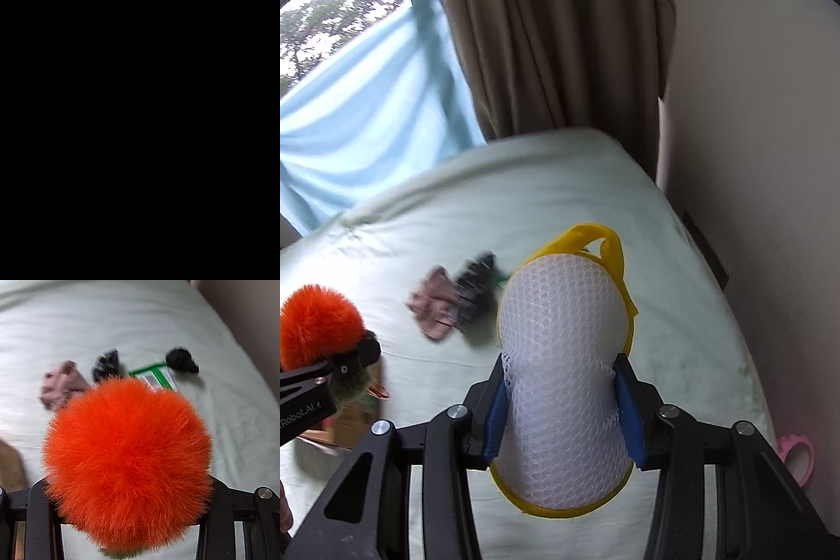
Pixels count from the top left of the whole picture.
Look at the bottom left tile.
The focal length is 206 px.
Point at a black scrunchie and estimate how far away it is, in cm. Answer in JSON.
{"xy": [180, 361], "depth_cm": 36.7}
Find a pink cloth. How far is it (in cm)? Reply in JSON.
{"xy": [60, 385], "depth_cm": 32.4}
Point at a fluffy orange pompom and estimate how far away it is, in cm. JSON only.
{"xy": [126, 462], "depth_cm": 5.7}
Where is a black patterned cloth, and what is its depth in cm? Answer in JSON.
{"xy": [105, 363], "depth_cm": 34.0}
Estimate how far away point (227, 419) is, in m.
0.345
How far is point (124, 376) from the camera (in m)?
0.376
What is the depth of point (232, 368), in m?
0.406
